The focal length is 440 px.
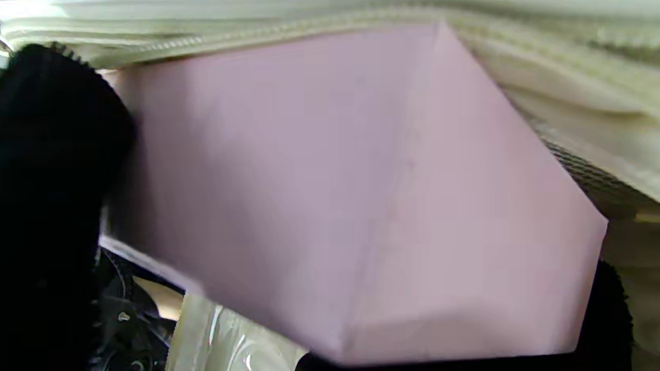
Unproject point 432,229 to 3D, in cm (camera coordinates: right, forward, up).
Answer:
(1.3, 5.4, -0.6)

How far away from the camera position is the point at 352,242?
51 mm

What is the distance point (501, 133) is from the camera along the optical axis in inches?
2.36

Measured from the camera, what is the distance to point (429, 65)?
5.0 cm

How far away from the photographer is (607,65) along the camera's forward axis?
0.052m

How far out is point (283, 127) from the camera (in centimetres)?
6.0

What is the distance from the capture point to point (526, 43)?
0.178 feet

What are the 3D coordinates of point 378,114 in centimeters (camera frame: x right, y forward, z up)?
(0.6, 5.2, 0.8)

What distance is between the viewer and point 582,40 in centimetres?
5.4

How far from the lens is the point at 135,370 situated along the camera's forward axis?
0.184 metres
